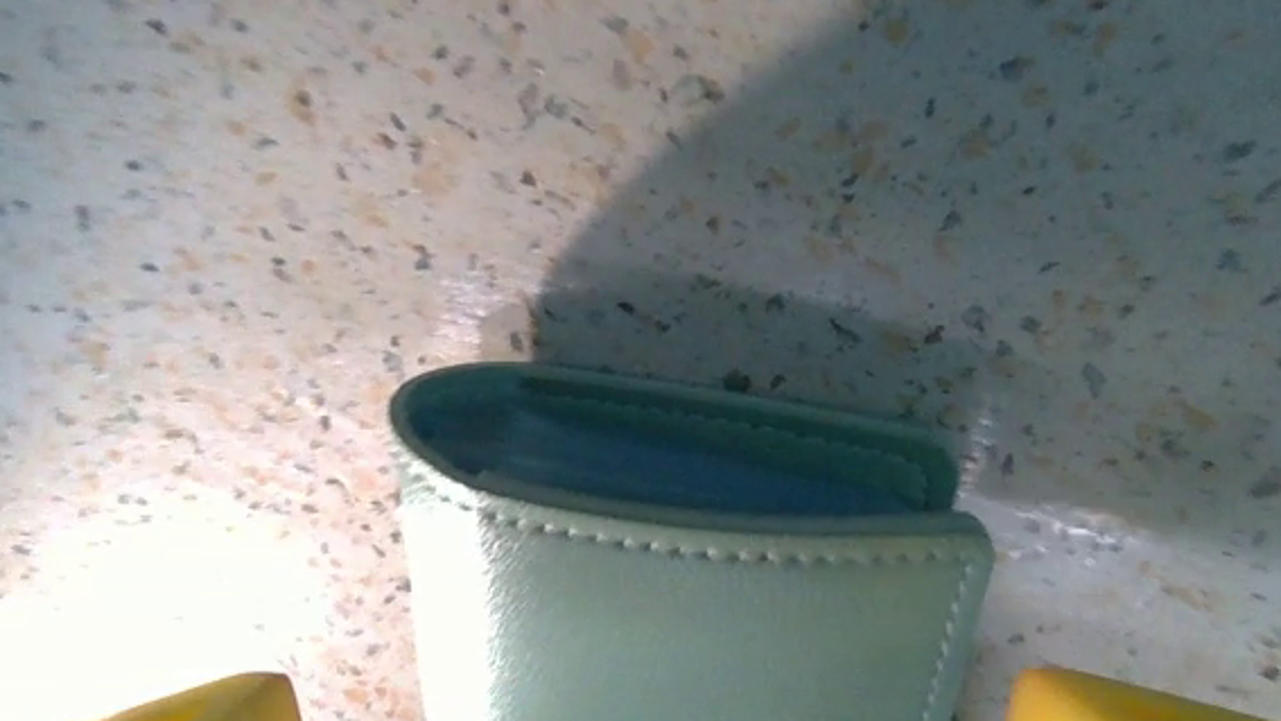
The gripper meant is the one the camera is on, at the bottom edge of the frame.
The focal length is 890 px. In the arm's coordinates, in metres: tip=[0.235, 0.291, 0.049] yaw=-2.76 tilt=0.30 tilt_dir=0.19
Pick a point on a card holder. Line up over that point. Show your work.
Card holder: pixel (696, 600)
Where the gripper would land: (669, 673)
Offset right in the picture ≈ 0.003 m
Offset up in the picture ≈ 0.011 m
Picture right, in the arm's axes = (cos(yaw), sin(yaw)) = (cos(-2.76), sin(-2.76)) = (-0.928, -0.372)
Picture up, in the arm's axes = (-sin(yaw), cos(yaw)) = (0.372, -0.928)
Move = offset right × picture right + offset up × picture up = 0.003 × (-0.928, -0.372) + 0.011 × (0.372, -0.928) = (0.001, -0.011) m
Goal = tip + move = (0.235, 0.291) + (0.001, -0.011) = (0.236, 0.280) m
Length of the move = √(0.001² + (-0.011)²) = 0.011 m
Lined up to begin with (within 0.02 m)? 0.011 < 0.02, so yes
